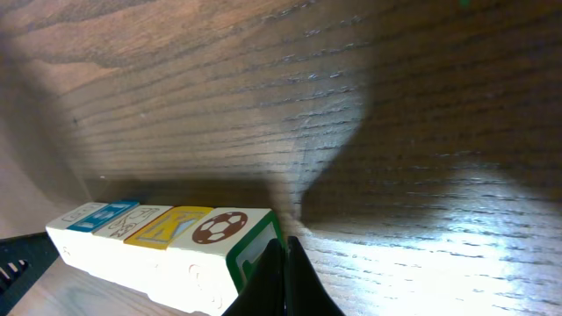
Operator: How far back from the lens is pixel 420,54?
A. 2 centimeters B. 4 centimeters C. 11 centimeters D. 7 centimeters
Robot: D
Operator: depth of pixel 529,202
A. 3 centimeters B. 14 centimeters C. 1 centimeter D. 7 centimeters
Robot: D
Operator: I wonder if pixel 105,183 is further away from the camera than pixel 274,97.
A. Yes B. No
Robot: A
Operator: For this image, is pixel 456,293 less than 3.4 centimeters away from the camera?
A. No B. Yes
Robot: A
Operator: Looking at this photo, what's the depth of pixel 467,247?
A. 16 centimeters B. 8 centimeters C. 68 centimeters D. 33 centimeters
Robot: B
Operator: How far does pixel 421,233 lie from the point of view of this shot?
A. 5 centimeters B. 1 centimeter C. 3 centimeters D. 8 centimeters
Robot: D
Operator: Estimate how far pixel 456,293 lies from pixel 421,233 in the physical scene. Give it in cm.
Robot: 2 centimeters
